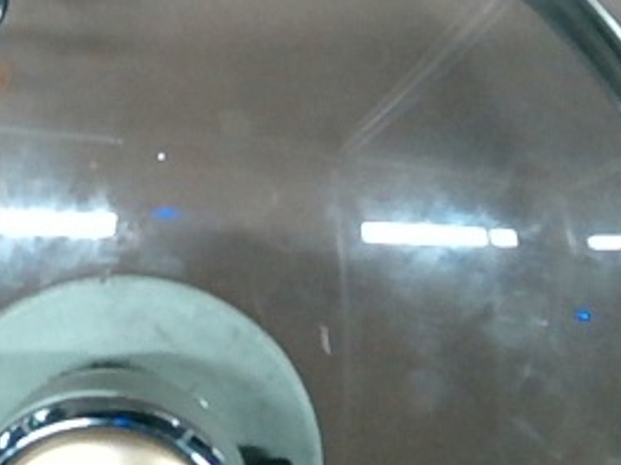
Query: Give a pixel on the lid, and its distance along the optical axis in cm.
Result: (164, 138), 20.3 cm
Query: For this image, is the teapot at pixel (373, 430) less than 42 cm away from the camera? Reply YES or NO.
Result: I'd need a view that shows the teapot, and this one doesn't.
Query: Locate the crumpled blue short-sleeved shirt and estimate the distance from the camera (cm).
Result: I can't find the crumpled blue short-sleeved shirt in this picture.
